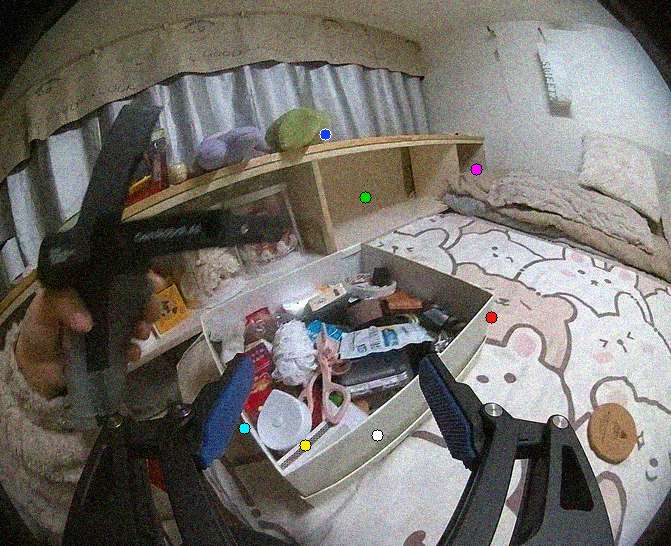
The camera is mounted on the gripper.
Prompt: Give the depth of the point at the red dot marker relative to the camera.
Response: Relative to the camera, the point at the red dot marker sits at a depth of 0.415 meters.

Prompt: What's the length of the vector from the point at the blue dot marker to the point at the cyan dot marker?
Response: In the real scene, the point at the blue dot marker and the point at the cyan dot marker are separated by 0.618 meters, point to point.

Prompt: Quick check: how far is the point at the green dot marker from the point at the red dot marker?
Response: Measured in 3D, the distance from the point at the green dot marker to the point at the red dot marker is 0.736 meters.

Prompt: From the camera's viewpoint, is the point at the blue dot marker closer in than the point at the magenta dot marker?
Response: yes

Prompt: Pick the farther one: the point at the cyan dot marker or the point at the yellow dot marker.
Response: Measured from the camera, the farther of the point at the cyan dot marker and the point at the yellow dot marker is the point at the cyan dot marker.

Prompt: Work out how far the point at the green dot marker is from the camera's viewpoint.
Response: From the look of it, the point at the green dot marker is 0.997 meters from the camera.

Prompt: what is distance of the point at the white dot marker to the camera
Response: Relative to the camera, the point at the white dot marker sits at a depth of 0.199 meters.

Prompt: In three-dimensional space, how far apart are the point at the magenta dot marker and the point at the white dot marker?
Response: From the point at the magenta dot marker to the point at the white dot marker it is 1.368 meters.

